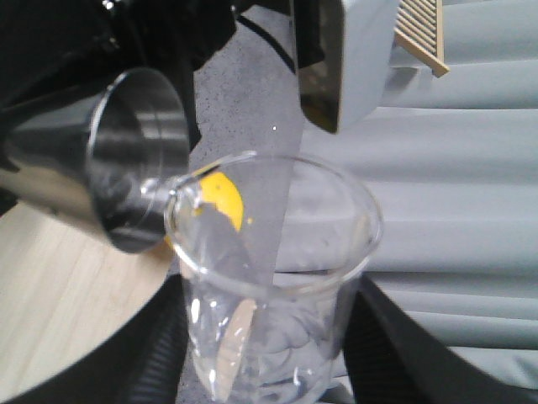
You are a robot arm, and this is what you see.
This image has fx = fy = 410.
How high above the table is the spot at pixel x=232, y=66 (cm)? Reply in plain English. Its height is 0.0 cm.
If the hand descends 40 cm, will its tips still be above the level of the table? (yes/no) no
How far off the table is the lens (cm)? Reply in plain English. It's 21.1 cm up.
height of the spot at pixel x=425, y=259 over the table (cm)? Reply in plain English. It's 22.6 cm up.
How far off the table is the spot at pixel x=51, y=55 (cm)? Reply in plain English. It's 12.4 cm up.
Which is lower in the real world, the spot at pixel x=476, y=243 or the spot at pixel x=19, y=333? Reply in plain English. The spot at pixel x=19, y=333 is lower.
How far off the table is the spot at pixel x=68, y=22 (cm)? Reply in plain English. Its height is 13.0 cm.
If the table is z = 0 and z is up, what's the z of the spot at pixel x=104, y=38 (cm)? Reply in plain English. It's 13.2 cm up.
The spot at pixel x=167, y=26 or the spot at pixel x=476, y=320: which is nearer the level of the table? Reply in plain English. It's the spot at pixel x=167, y=26.
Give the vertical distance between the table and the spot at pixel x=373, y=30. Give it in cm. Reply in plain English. Its height is 20.3 cm.
